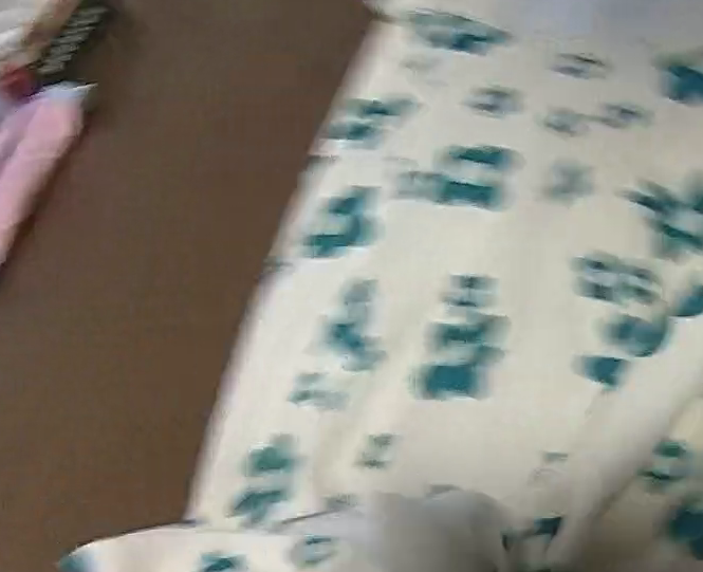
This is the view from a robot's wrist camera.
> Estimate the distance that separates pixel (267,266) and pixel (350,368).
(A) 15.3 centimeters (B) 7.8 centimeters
B
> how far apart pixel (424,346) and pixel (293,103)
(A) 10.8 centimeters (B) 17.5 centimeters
B
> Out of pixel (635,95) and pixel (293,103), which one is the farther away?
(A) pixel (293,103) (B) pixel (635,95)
A
